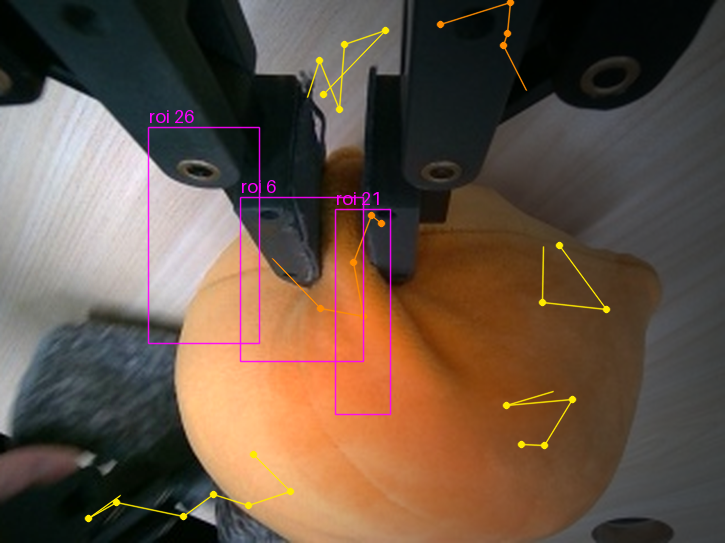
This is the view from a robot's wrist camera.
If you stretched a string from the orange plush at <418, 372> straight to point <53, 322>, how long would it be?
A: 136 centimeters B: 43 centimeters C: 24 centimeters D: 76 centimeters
C
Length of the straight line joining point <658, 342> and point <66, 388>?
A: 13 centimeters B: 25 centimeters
B
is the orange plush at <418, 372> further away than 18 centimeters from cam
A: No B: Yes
A
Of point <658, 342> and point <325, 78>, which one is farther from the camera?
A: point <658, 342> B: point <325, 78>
A
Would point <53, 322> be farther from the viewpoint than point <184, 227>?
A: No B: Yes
B
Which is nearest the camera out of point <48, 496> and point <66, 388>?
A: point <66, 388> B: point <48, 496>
B
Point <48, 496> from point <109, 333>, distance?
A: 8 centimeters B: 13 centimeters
A
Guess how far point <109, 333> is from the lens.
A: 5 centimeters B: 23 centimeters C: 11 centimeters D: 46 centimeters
B
